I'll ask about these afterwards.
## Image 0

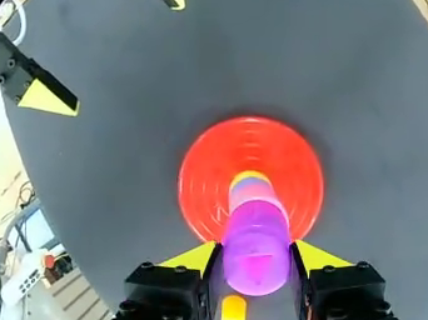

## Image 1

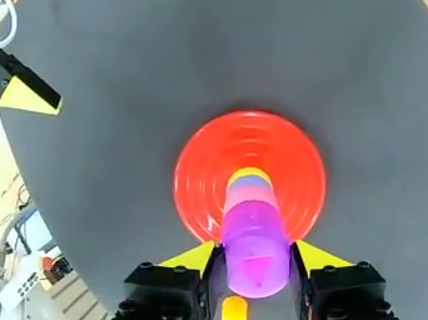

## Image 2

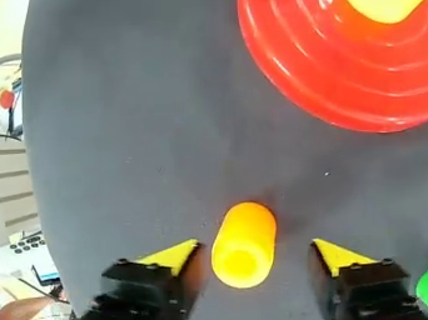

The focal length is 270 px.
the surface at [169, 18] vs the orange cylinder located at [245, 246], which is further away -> Of the two, the surface at [169, 18] and the orange cylinder located at [245, 246], the farther is the surface at [169, 18].
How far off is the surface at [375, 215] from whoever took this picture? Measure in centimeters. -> The distance from the camera to the surface at [375, 215] is 14.2cm.
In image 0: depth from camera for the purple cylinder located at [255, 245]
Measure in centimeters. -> Measured from the camera, the purple cylinder located at [255, 245] is 9.4cm away.
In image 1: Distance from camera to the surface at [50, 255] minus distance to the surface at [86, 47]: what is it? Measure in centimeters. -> The camera's distance to the surface at [50, 255] is greater than its distance to the surface at [86, 47] by 54.1cm.
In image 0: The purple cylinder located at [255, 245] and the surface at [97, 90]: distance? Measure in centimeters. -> Going straight from the purple cylinder located at [255, 245] to the surface at [97, 90] covers 32.9cm.
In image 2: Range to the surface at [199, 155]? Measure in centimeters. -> From the lens, the surface at [199, 155] is about 16.3cm away.
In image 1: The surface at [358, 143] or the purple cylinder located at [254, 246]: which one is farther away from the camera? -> Between the surface at [358, 143] and the purple cylinder located at [254, 246], the more distant from the lens is the surface at [358, 143].
